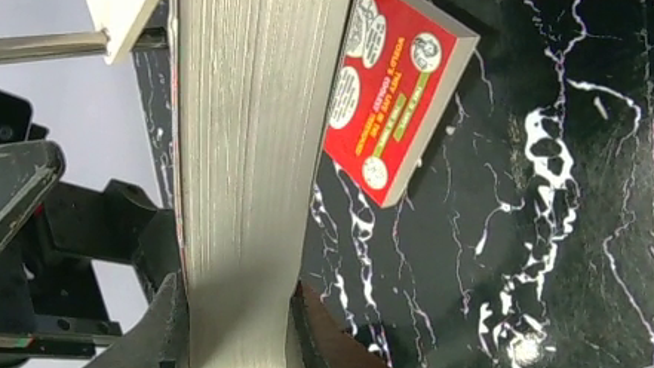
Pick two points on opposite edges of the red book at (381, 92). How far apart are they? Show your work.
True span ≈ 12.8 cm
Edge pixels: (344, 169), (426, 0)
Apparent span = √((426 − 344)² + (169 − 0)²) = 188 px
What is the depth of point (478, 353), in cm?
38.3
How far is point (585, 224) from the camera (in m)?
0.302
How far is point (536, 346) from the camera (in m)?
0.344
